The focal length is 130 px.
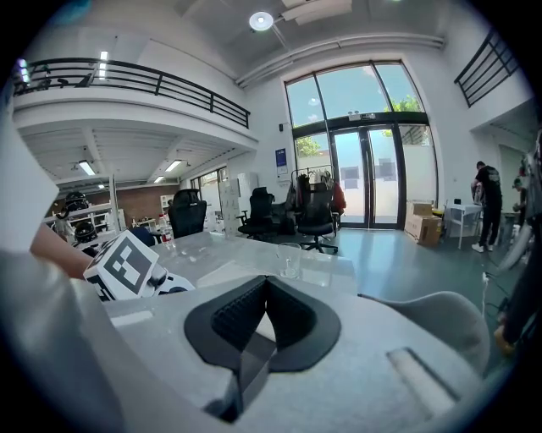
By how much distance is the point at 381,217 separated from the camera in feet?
7.861

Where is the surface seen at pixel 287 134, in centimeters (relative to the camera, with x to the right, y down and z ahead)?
(43.9, -204.9, 294.9)

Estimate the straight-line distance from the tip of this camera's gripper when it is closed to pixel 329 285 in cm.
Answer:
32.8

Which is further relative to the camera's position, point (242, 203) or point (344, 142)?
point (242, 203)

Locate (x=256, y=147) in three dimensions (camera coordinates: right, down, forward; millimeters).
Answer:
(-405, -1916, 3428)

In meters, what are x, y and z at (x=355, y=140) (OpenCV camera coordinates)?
(1.988, -1.721, 2.439)

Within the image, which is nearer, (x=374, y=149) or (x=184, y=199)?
(x=184, y=199)

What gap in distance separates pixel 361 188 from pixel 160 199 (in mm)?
7147

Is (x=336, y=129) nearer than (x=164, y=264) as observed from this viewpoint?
No

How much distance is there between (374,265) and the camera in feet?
4.371

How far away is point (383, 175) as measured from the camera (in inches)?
88.54

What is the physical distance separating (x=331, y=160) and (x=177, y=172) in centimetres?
562.6

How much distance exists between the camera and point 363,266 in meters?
1.380

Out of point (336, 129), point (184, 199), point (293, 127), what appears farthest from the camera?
point (293, 127)

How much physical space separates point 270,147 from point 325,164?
151.0 centimetres

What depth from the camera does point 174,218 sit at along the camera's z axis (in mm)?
1069

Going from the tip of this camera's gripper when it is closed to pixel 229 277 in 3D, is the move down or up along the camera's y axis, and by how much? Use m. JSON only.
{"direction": "down", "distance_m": 0.108}

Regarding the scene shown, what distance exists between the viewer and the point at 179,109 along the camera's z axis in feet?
5.077

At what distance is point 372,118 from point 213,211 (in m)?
5.796

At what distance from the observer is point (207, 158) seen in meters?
4.188

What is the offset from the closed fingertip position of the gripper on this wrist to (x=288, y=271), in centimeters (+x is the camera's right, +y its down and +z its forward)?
(5.8, 11.1, 23.7)

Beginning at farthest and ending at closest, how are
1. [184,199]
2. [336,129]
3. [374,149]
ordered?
[336,129] → [374,149] → [184,199]

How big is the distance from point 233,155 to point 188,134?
1970 mm

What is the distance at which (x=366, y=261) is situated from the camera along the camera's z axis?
57.63 inches

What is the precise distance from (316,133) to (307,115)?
23.02 inches

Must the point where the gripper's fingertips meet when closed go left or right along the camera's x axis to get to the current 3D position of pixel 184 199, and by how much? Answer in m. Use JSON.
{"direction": "left", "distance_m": 0.868}

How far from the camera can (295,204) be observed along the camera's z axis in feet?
9.632
